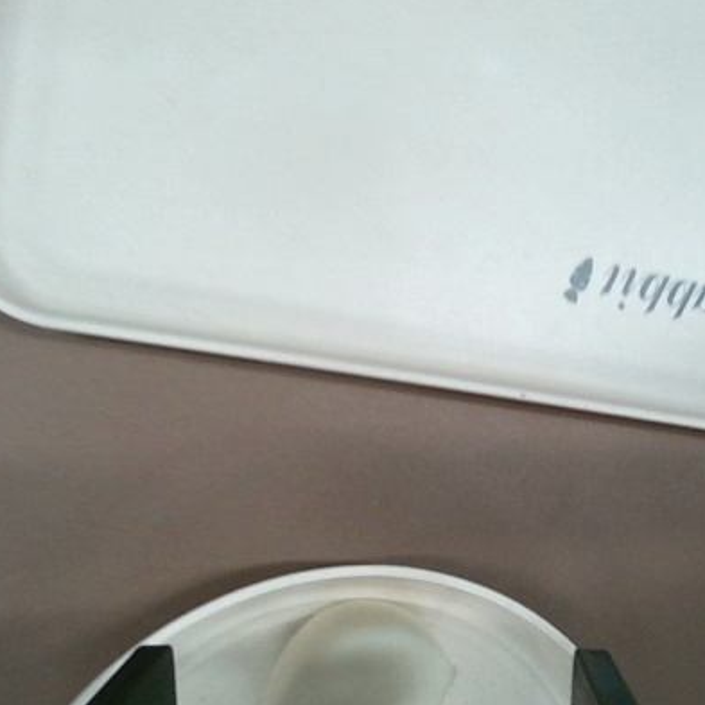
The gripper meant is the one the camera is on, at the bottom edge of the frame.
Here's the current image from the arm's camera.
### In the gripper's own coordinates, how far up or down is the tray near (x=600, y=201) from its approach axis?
134 mm up

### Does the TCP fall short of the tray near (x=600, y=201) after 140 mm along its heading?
No

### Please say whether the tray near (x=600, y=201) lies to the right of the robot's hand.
Yes

